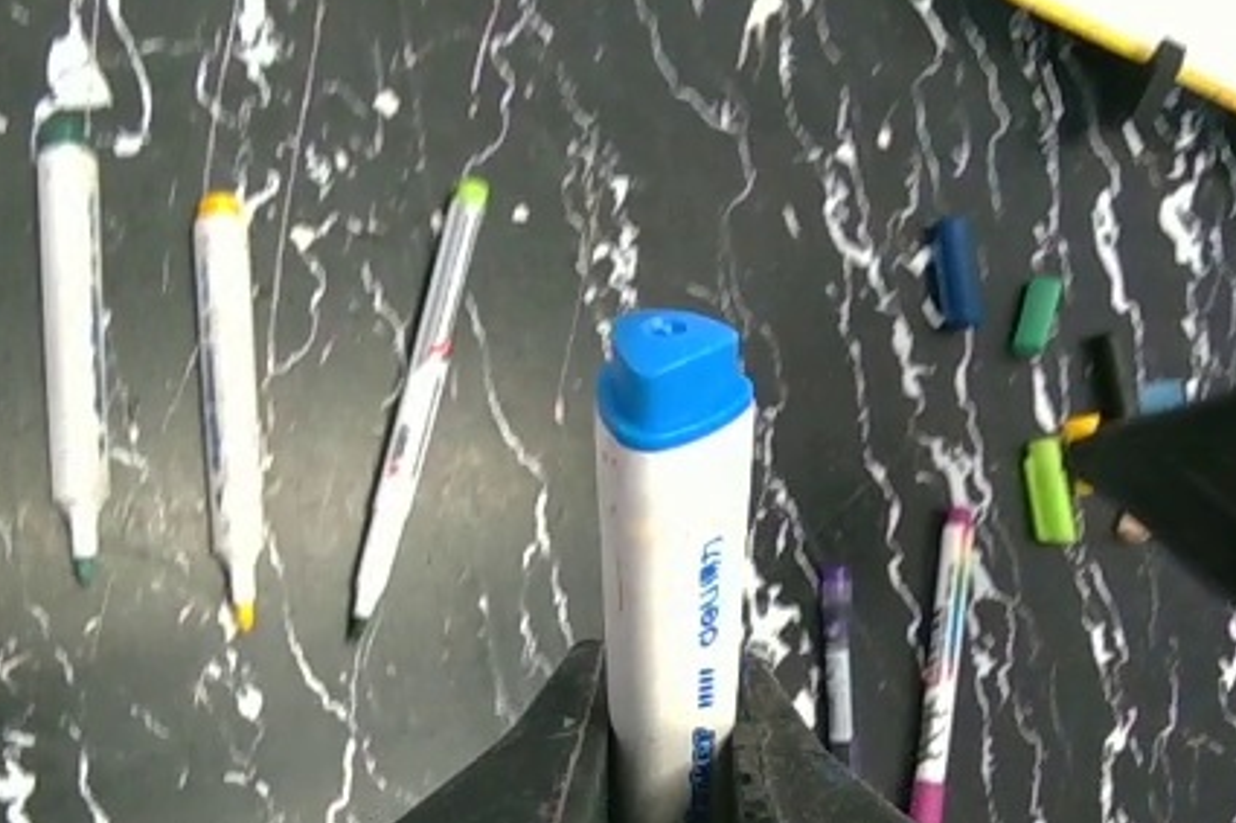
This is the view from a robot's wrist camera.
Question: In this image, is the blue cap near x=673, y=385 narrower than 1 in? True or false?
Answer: true

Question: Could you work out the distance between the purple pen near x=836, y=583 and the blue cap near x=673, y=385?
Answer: 30.5 cm

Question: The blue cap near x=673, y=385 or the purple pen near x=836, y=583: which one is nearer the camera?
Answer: the blue cap

